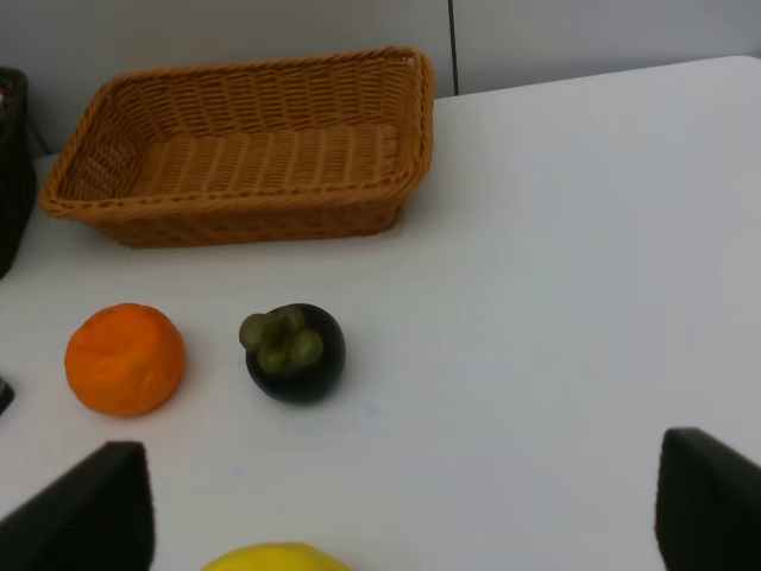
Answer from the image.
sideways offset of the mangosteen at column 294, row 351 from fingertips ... 1.8 inches to the left
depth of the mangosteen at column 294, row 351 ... 16.6 inches
